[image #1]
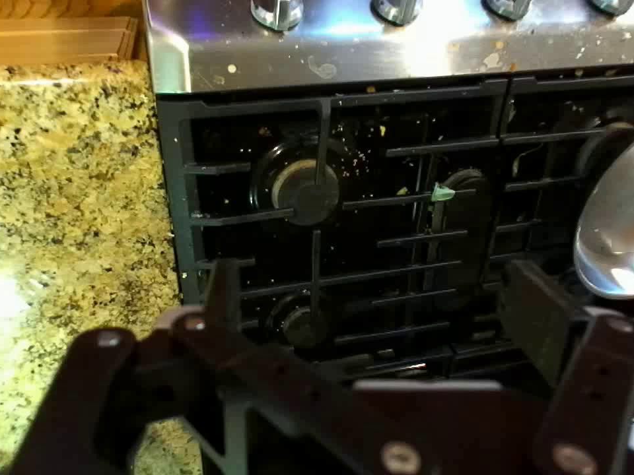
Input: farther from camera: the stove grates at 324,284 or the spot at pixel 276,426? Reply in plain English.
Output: The stove grates at 324,284 is deeper.
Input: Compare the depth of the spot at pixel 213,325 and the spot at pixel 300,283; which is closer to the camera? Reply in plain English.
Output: The spot at pixel 213,325, by the look of it.
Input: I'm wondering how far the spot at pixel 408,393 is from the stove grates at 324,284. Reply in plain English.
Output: That's roughly 53.4 cm.
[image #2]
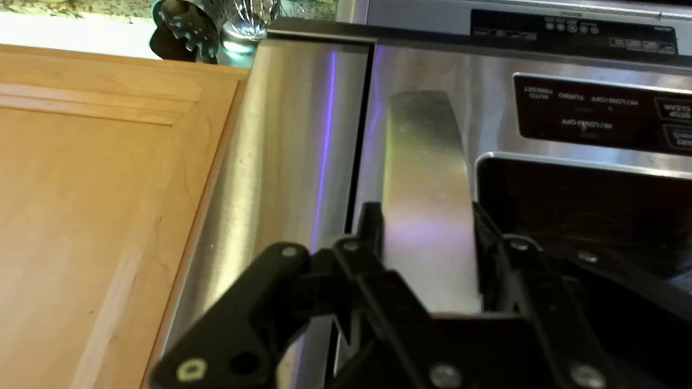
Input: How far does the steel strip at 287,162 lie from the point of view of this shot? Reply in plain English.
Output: The camera is 22.7 cm from the steel strip at 287,162.
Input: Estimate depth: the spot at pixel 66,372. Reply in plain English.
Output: It's about 25.9 cm away.
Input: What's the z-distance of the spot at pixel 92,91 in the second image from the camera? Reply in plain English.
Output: 34.4 cm from the camera.
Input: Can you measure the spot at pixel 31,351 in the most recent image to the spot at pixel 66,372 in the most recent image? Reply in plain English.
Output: Close to 3.1 cm.
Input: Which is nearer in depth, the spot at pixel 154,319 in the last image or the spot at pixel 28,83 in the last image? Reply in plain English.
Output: The spot at pixel 154,319 in the last image, it seems.
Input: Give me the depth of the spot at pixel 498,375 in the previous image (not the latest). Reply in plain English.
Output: Approximately 80.5 cm.
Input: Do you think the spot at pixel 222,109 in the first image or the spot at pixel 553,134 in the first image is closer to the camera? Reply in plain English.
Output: The spot at pixel 222,109 in the first image is in front.
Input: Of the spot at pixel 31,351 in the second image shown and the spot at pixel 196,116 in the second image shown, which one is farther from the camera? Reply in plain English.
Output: The spot at pixel 196,116 in the second image shown.
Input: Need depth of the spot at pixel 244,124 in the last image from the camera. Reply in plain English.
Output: Roughly 23.8 cm.
